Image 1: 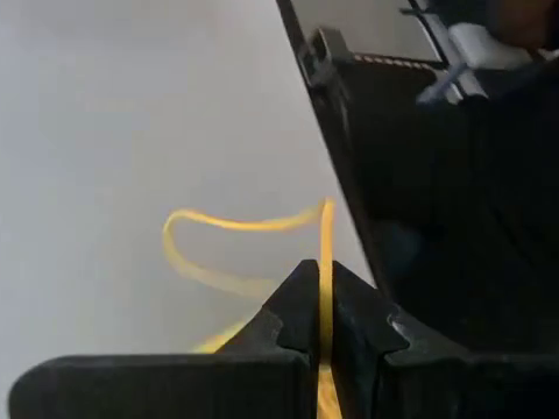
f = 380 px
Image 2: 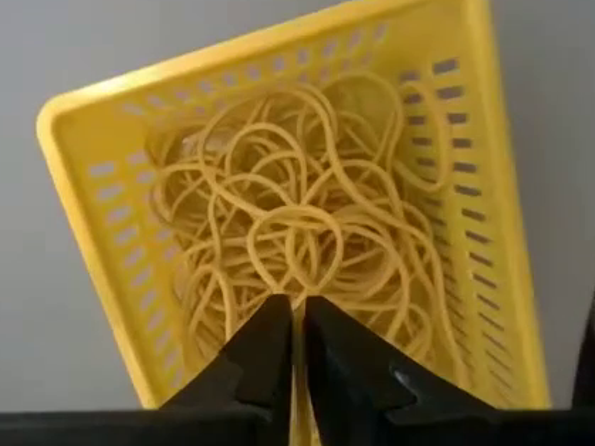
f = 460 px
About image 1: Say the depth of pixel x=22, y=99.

11.6in

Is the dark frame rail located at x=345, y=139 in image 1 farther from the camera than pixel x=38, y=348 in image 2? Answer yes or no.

yes

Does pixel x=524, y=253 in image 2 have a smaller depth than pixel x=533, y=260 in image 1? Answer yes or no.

yes

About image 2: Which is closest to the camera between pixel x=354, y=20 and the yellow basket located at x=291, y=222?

pixel x=354, y=20

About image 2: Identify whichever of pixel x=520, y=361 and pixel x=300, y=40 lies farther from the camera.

pixel x=520, y=361

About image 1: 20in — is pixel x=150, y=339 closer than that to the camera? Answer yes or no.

yes

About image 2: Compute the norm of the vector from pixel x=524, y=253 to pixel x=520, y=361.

1.4in

